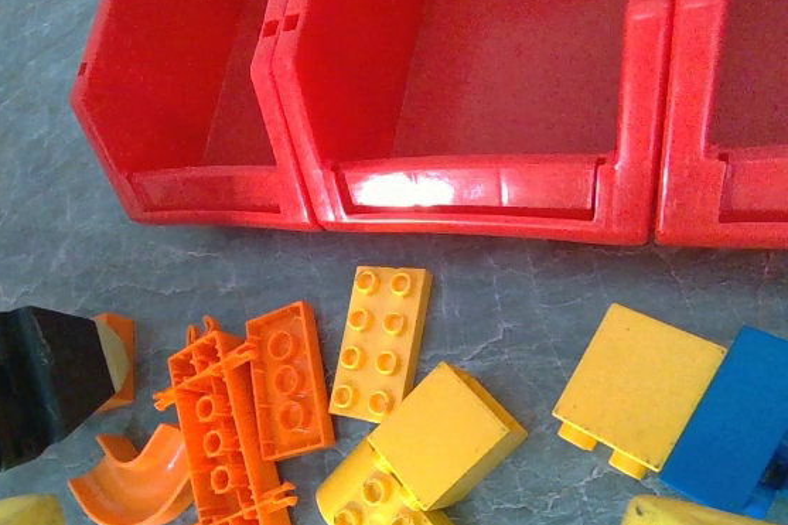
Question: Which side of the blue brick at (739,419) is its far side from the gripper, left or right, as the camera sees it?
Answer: right

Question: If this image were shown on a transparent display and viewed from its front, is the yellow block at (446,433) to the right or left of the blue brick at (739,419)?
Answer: left

